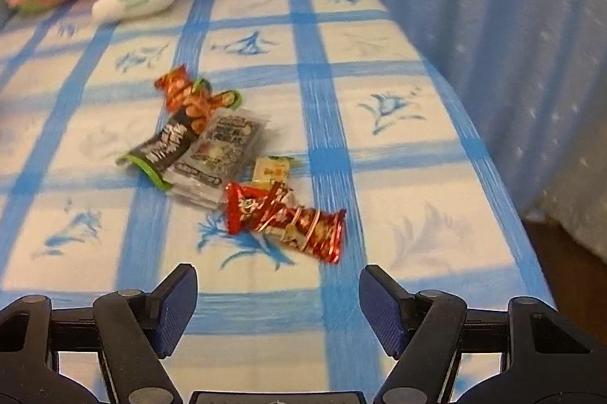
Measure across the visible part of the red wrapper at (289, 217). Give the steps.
Physical span ≈ 7.1 cm
Edge pixels: (227, 199), (342, 234)
Span in the image = √((342 − 227)² + (234 − 199)²) = 120 px
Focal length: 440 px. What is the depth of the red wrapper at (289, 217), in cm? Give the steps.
Distance = focal length × physical span ÷ span in the image = 440 × 7.1 ÷ 120 = 26.0 cm
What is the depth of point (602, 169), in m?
0.892
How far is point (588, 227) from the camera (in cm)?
100.0
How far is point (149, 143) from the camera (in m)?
0.308
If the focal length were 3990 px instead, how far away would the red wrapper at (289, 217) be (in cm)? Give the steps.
Distance = focal length × physical span ÷ span in the image = 3990 × 7.1 ÷ 120 = 236.1 cm
